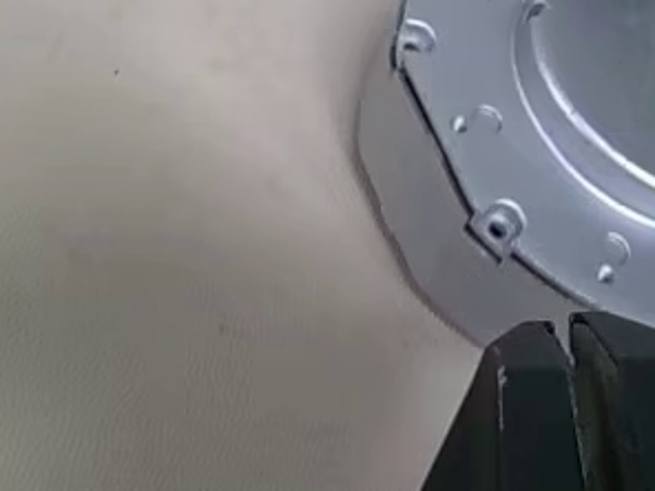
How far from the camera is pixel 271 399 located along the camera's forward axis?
12.7 cm

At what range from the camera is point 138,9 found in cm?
15.1

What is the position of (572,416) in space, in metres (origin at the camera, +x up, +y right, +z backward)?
(-0.015, 0.021, -0.072)

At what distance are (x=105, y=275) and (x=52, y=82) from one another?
3.3 cm

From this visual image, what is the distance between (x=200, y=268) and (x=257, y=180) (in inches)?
0.70

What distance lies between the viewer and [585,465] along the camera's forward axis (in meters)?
0.07

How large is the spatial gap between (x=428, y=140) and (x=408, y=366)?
0.04 meters

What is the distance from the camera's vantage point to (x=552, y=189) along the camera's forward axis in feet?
0.42

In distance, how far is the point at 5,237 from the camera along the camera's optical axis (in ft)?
0.42

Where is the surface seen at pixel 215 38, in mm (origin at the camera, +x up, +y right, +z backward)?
(35, -18, -152)

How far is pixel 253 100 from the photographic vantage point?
0.488ft

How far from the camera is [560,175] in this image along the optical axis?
12.9 centimetres

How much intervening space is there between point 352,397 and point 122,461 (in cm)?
3.3

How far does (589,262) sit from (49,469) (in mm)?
77

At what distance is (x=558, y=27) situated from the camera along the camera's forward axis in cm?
13.8

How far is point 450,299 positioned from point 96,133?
6.0 cm

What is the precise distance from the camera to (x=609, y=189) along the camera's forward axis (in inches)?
5.06

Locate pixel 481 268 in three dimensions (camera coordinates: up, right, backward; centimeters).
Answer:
(-0.4, 2.3, -12.9)

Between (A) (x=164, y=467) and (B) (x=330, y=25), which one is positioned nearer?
(A) (x=164, y=467)
